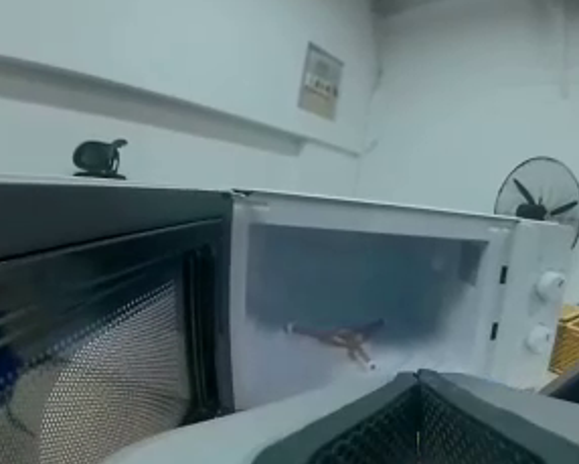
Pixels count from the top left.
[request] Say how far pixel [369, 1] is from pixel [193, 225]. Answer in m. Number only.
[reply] 3.357
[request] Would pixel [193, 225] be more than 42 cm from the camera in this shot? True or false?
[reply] false
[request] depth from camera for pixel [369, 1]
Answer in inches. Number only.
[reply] 100.6
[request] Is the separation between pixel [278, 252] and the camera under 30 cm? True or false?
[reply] false
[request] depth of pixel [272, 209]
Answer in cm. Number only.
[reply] 30.0
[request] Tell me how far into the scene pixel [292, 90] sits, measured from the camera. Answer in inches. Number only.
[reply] 90.0
